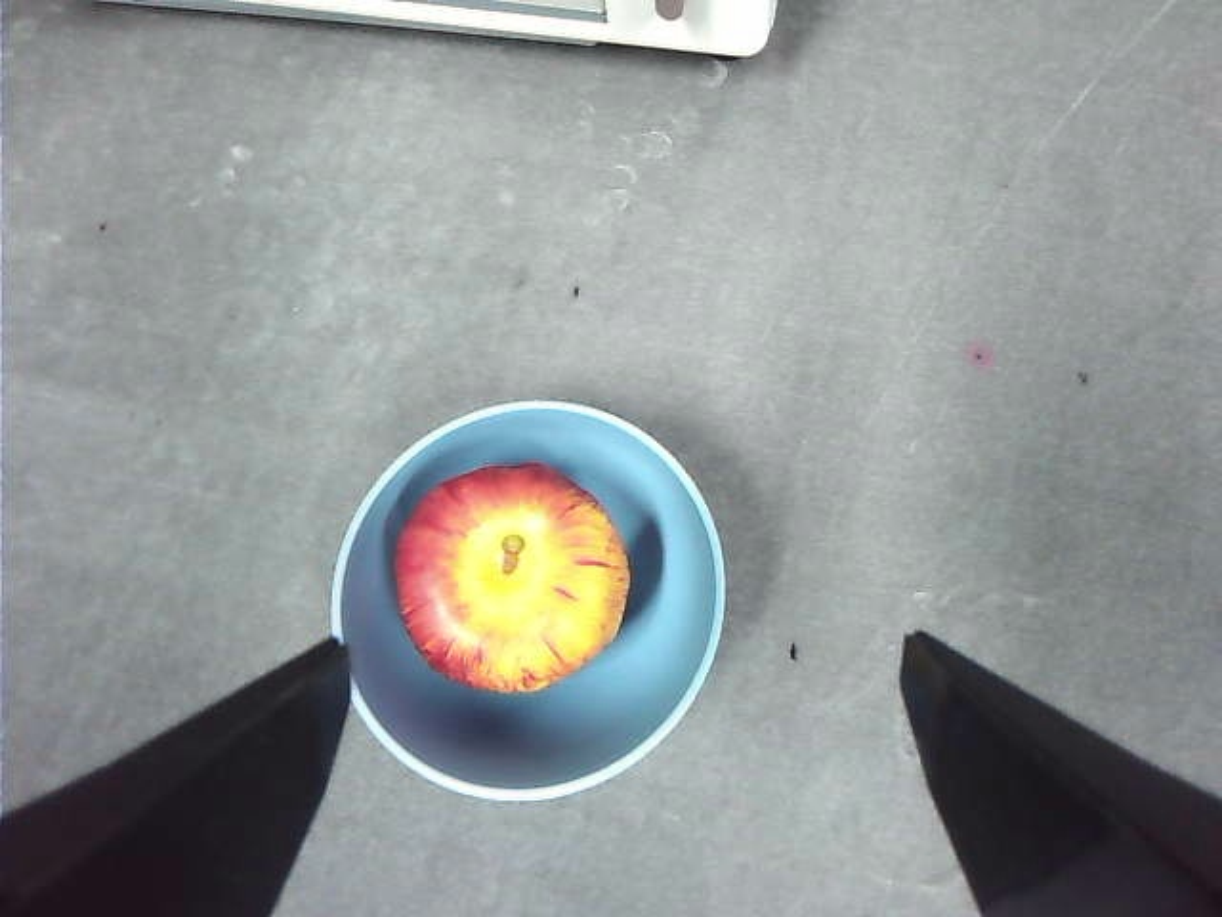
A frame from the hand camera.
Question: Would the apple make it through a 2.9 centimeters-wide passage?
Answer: No

